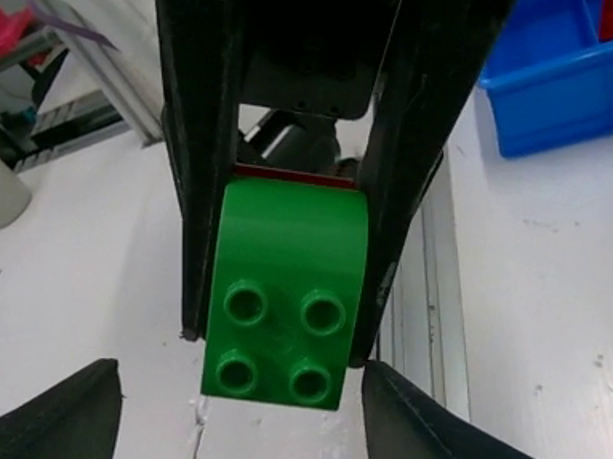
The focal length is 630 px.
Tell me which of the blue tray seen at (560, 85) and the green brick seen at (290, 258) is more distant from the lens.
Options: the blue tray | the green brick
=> the blue tray
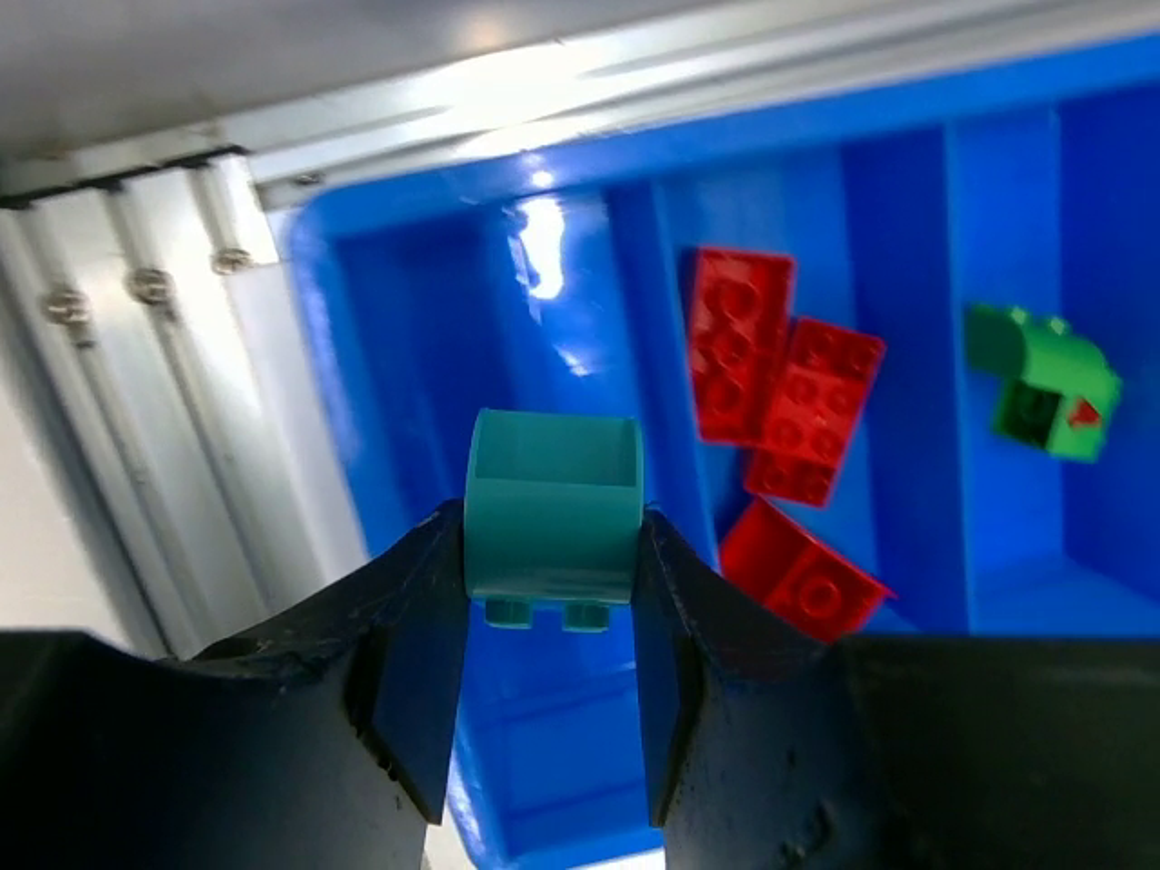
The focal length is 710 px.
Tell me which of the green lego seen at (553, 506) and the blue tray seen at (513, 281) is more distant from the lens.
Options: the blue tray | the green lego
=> the blue tray
